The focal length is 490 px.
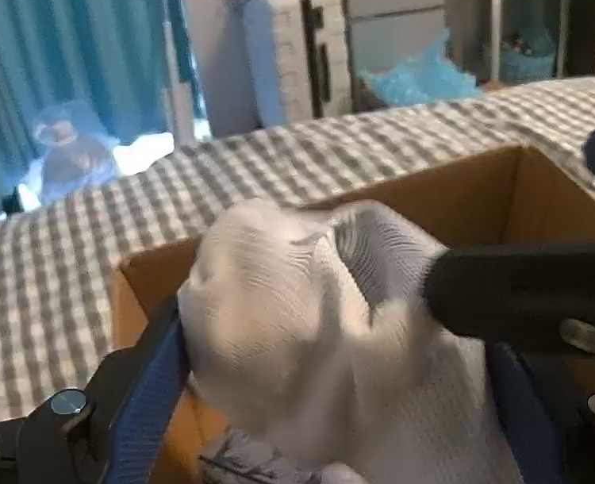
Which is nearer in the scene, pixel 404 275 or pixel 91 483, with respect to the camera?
pixel 91 483

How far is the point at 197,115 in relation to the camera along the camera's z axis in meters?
1.991

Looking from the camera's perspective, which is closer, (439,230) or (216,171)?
(439,230)

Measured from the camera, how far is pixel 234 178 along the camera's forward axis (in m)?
0.418

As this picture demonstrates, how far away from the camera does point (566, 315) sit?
0.063m

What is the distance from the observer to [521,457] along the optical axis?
0.077m

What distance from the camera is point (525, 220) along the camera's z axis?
0.830 ft

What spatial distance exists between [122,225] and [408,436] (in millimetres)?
340

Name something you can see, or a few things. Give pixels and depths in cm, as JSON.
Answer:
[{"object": "white sock", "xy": [335, 329], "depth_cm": 10.0}]

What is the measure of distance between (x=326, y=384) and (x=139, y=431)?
0.136 feet

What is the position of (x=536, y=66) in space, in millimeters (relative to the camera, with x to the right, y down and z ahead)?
(991, -710, 1762)

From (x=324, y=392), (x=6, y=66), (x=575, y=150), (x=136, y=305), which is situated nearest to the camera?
(x=324, y=392)

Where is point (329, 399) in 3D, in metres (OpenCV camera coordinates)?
(0.007, 0.035, 0.104)

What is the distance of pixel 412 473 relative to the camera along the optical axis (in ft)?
0.311

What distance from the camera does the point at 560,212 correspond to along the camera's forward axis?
0.224m

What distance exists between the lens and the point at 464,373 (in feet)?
0.304

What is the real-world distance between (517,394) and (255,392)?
2.21 inches

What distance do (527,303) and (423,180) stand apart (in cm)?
16.9
